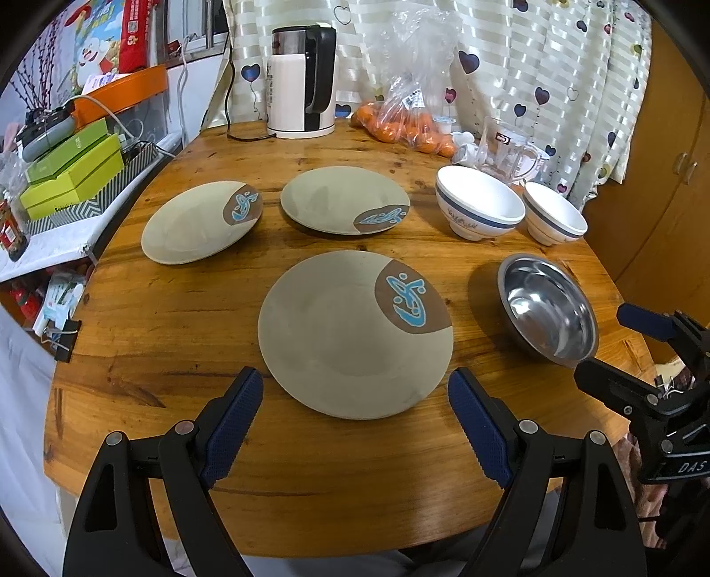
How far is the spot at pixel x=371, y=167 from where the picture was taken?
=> 39.3 centimetres.
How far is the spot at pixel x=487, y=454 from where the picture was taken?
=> 7.0 centimetres.
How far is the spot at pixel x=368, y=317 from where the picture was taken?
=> 21.8 centimetres.
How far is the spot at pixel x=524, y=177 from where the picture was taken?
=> 41.8 centimetres.
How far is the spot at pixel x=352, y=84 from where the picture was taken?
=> 49.2 centimetres.
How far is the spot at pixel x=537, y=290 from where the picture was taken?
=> 24.5 centimetres.
